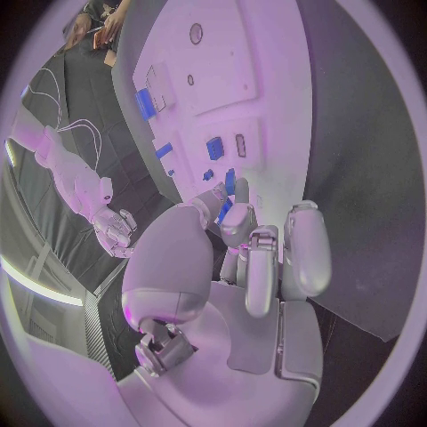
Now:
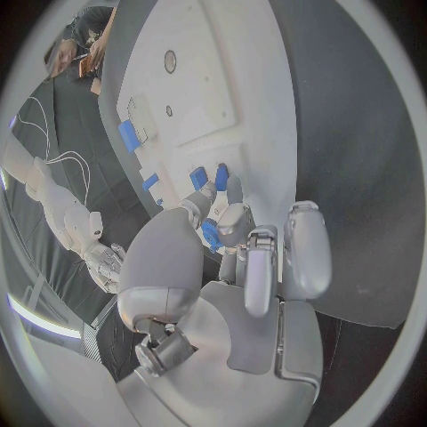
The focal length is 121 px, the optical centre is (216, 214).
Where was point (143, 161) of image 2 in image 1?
[157, 131]
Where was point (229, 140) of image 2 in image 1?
[248, 113]
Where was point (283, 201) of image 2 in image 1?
[295, 179]
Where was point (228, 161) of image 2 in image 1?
[245, 132]
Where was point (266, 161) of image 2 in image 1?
[282, 137]
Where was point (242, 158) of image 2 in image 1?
[259, 131]
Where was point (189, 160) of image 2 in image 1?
[206, 130]
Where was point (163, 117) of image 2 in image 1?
[183, 86]
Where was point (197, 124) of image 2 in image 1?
[218, 94]
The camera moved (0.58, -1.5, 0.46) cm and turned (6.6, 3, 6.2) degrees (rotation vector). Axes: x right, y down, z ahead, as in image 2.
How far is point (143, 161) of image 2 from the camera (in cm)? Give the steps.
Match in image 1: (157, 131)
Lens distortion: too large to triangulate
Depth by eye ≈ 27.9 cm
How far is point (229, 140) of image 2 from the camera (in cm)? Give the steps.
Match in image 1: (248, 113)
Lens distortion: too large to triangulate
Depth by eye ≈ 11.5 cm
